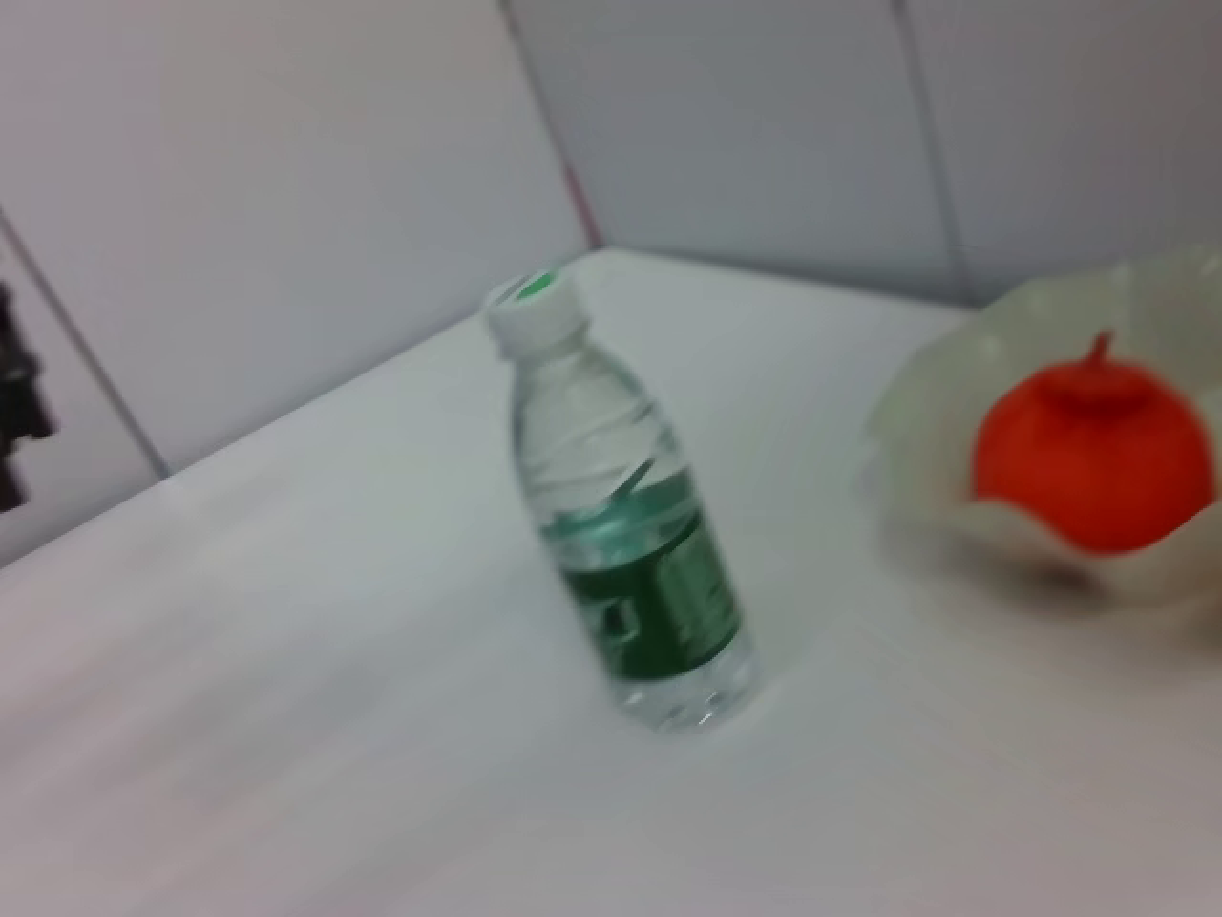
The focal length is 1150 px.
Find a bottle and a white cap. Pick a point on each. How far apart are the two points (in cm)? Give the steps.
Bottle: at (608, 491), depth ≈ 38.7 cm
White cap: at (531, 314), depth ≈ 36.9 cm
Offset in the image plane ≈ 6.2 cm
Depth offset = 38.7 - 36.9 = 1.8 cm
Distance = sqrt(offset in the image plane^2 + depth offset^2) = sqrt(6.2^2 + 1.8^2) = 6.5 cm
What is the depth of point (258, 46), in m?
0.821
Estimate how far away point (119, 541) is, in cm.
78.9
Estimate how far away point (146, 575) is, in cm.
72.7
